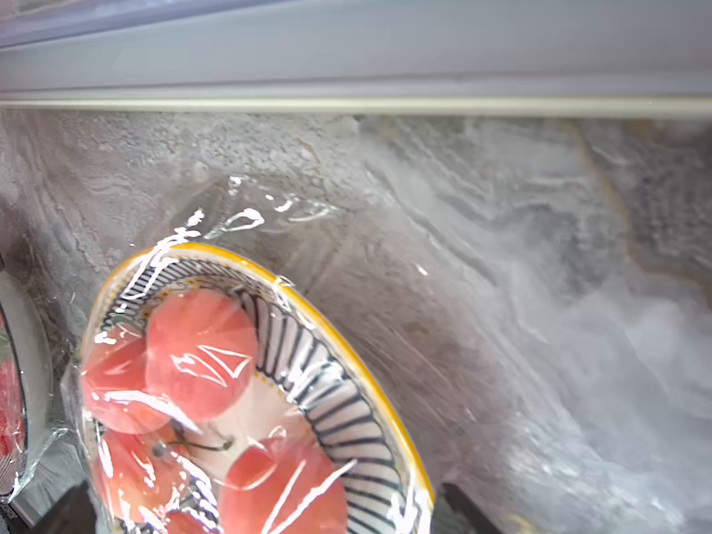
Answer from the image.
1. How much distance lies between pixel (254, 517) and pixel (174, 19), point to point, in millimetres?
154 mm
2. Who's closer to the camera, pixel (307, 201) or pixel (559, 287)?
pixel (559, 287)
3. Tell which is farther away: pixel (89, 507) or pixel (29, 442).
pixel (29, 442)
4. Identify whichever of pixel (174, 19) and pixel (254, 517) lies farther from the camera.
pixel (254, 517)
